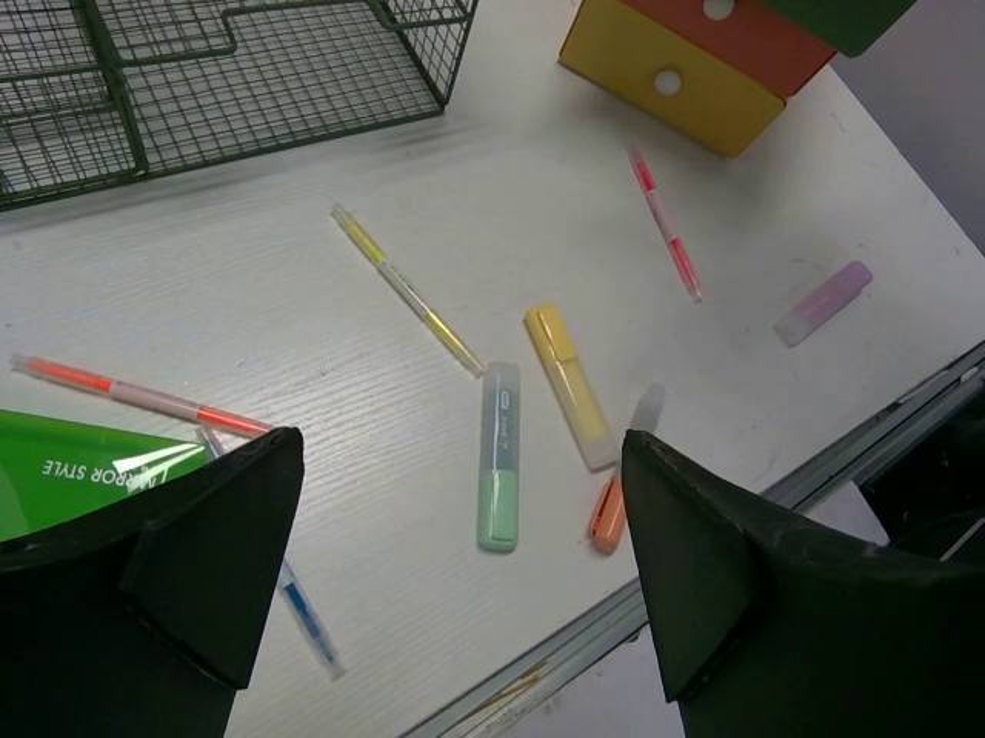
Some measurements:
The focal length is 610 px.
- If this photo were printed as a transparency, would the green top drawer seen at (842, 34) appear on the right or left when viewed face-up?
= right
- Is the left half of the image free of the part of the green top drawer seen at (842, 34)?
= yes
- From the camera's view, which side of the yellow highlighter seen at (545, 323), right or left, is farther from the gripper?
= right
